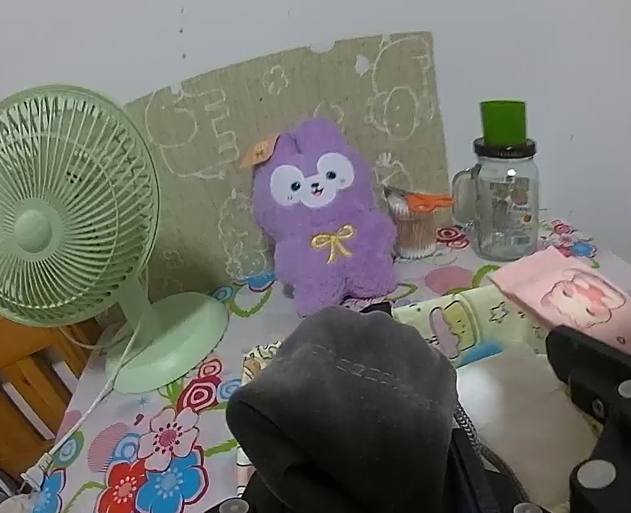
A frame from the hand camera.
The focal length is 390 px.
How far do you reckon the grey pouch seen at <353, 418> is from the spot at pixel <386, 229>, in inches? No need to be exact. The vector from the grey pouch seen at <353, 418> to the spot at pixel <386, 229> has a length of 14 inches.
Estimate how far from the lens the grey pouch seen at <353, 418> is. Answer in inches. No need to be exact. The depth of the grey pouch seen at <353, 418> is 3 inches.
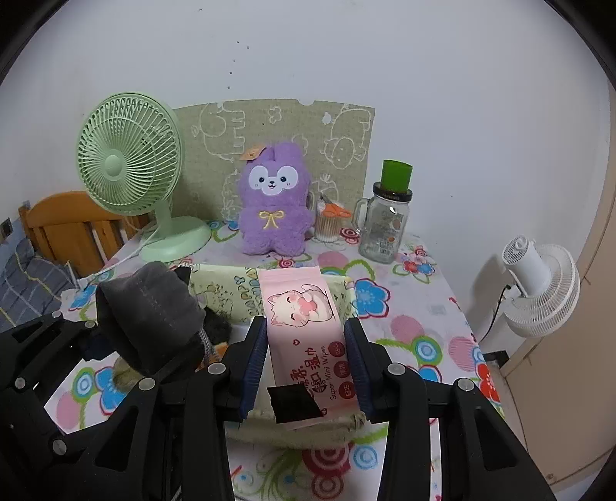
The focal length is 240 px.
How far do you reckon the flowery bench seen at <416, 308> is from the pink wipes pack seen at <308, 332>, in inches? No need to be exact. The vector from the flowery bench seen at <416, 308> to the pink wipes pack seen at <308, 332> has a length of 11 inches.
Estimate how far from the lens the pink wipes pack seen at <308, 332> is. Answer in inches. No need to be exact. The depth of the pink wipes pack seen at <308, 332> is 5 inches.
